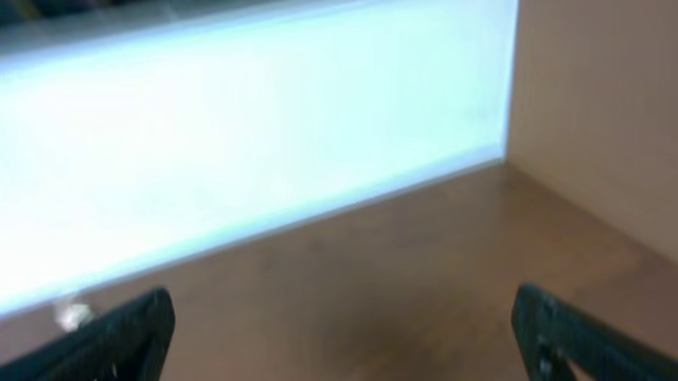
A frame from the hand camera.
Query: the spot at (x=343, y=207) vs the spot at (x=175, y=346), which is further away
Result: spot at (x=343, y=207)
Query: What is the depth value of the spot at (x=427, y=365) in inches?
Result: 16.0
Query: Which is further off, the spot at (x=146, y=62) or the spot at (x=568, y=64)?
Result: spot at (x=568, y=64)
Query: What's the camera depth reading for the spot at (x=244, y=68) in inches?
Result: 19.7
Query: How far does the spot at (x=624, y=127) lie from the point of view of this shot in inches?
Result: 19.7
